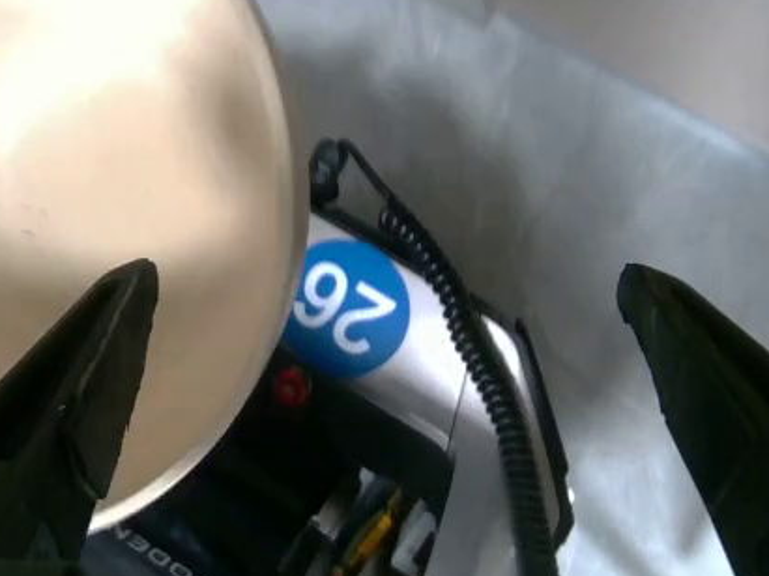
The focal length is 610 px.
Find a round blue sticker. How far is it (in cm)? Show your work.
Pixel: (347, 322)
Edge pixels: (332, 375), (370, 246)
Apparent span = √((370 − 332)² + (375 − 246)²) = 134 px
Physical span ≈ 10.9 cm
Depth = focal length × physical span ÷ apparent span = 610 × 10.9 ÷ 134 = 49.6 cm
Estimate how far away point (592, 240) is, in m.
0.623
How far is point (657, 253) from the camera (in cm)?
60.9
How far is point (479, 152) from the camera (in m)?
0.632
